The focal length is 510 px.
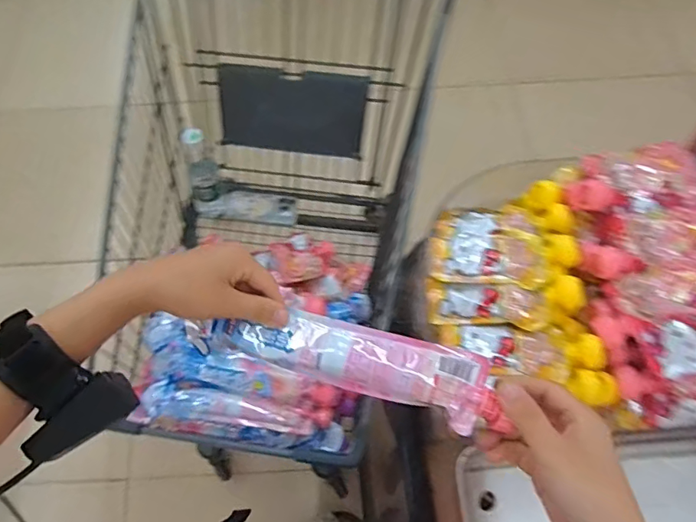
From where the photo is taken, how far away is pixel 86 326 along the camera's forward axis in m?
0.322

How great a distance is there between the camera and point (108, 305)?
0.325 meters

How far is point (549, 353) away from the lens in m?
0.513

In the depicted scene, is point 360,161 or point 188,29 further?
point 360,161

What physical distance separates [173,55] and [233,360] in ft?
1.789

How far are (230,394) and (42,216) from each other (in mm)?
1633

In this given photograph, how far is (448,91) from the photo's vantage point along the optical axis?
1.824 metres

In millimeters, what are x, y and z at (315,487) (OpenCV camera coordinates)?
(-77, 527, 1172)

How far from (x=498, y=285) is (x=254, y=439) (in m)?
0.403

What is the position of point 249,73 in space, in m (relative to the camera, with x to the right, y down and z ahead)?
(-0.174, -0.330, 0.880)

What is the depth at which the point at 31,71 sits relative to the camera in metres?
1.730

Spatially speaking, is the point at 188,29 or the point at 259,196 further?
the point at 259,196

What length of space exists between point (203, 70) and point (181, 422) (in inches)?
23.20

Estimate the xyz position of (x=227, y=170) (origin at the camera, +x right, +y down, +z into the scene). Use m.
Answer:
(-0.244, -0.182, 0.997)

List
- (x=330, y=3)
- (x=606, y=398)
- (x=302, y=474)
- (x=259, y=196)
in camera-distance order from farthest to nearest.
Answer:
(x=302, y=474) → (x=259, y=196) → (x=330, y=3) → (x=606, y=398)

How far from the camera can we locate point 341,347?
0.376 m

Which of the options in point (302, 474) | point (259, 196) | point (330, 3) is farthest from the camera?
point (302, 474)

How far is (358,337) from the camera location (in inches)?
14.98

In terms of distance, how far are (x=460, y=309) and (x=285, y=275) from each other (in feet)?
1.354

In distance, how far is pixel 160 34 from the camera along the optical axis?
0.833m

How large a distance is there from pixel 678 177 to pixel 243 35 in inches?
25.62

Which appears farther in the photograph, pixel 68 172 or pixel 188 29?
pixel 68 172

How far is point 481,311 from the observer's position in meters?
0.530
